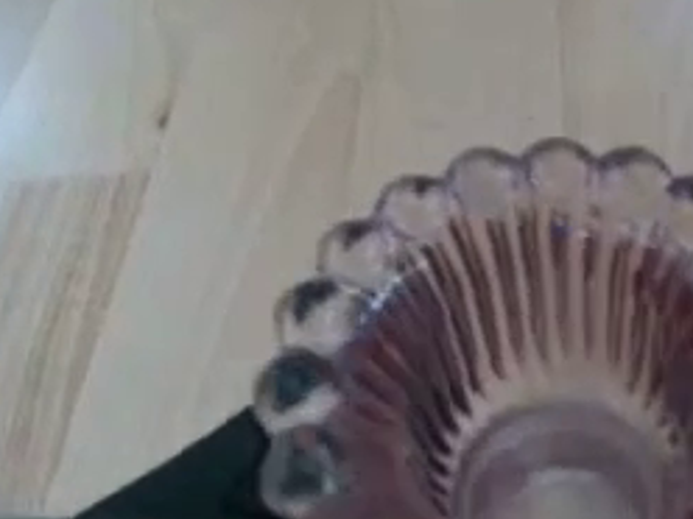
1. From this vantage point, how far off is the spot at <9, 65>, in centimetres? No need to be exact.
I'd say 25cm.
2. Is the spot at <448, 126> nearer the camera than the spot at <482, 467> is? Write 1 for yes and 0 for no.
0
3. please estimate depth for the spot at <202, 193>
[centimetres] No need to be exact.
Its depth is about 21cm.
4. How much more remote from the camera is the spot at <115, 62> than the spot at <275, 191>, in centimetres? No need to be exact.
It's 4cm deeper.
